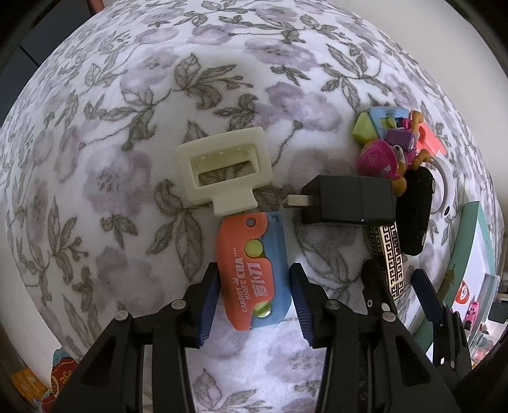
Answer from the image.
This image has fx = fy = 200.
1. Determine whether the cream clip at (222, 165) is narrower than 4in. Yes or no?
yes
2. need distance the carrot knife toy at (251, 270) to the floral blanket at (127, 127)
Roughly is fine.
about 6in
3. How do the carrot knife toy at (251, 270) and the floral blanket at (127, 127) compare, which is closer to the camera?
the carrot knife toy
